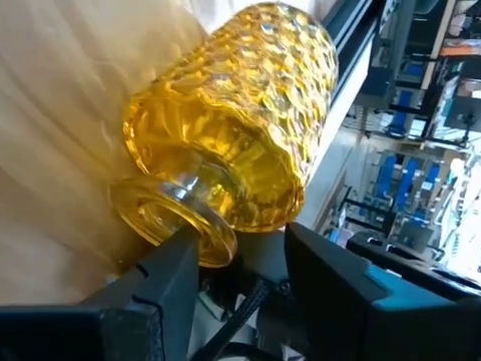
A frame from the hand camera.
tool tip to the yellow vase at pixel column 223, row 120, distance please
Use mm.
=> 39 mm.
